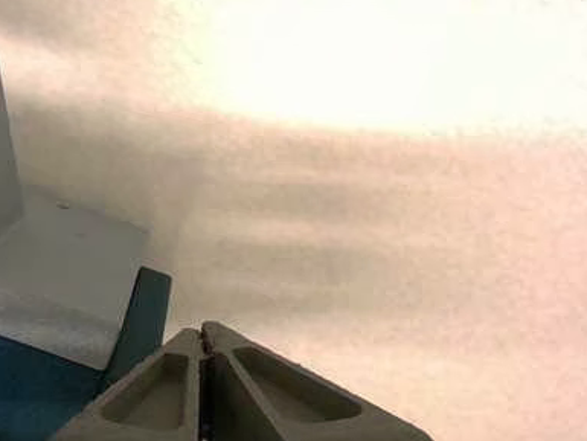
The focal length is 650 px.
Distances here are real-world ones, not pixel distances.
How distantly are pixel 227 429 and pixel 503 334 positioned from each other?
0.420ft

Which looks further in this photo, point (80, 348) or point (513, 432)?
point (513, 432)

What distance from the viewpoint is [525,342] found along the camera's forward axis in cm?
21.9

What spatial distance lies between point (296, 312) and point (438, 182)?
0.057 metres

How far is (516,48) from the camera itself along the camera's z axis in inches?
7.76

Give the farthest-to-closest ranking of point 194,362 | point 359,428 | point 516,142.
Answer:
point 516,142, point 194,362, point 359,428

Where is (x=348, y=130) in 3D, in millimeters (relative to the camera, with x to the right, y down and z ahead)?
(15, -26, 196)

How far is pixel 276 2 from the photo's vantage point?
0.608ft

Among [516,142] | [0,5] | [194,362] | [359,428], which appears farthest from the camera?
[516,142]

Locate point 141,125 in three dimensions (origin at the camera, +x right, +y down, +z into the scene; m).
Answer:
(-0.045, -0.028, 0.188)

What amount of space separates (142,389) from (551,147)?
152 millimetres

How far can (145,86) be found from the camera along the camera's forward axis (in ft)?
0.609

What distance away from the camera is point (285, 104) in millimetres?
192

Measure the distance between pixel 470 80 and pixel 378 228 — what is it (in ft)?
0.161

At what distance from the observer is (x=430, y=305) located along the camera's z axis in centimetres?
21.2

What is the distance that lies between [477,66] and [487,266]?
6.0 cm

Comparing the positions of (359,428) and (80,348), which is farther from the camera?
(80,348)

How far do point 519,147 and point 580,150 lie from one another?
1.7 centimetres

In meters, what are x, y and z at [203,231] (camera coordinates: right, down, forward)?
(-0.028, 0.003, 0.197)

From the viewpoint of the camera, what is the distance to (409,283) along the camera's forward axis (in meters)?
0.210

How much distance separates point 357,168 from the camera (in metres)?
0.199

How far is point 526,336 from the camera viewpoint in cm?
21.9

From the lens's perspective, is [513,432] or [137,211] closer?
[137,211]
